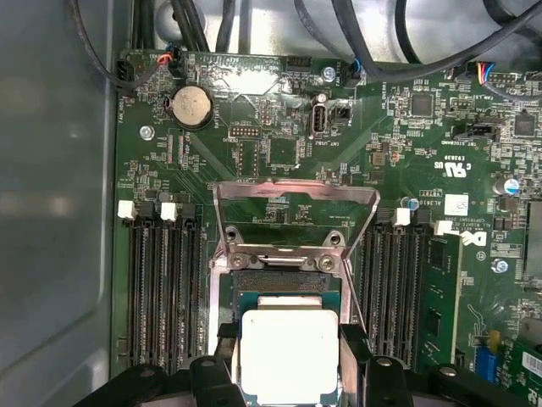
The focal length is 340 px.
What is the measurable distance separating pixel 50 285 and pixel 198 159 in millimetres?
89

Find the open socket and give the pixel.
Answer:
[288, 287]

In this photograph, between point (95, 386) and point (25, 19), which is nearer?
point (25, 19)

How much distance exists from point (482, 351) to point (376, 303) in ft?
0.218

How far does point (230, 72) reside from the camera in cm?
18.0

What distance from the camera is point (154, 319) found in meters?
0.181

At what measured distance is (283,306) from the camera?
14.6cm

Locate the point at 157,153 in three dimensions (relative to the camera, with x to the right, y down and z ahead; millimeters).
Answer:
(-61, -29, 180)

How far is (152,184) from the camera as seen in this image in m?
0.181

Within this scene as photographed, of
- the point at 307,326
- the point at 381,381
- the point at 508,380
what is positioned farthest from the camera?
the point at 508,380

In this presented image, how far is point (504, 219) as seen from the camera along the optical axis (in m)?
0.185

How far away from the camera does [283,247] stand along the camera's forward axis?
180 millimetres

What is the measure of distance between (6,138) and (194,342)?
0.130 meters

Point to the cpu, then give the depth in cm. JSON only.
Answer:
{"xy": [290, 351], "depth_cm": 14.4}

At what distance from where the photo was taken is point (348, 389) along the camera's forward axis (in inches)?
4.82

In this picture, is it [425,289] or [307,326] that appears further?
[425,289]

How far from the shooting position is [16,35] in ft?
0.359

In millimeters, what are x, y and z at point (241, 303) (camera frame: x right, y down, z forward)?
(-13, 42, 145)

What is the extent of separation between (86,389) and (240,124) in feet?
0.515
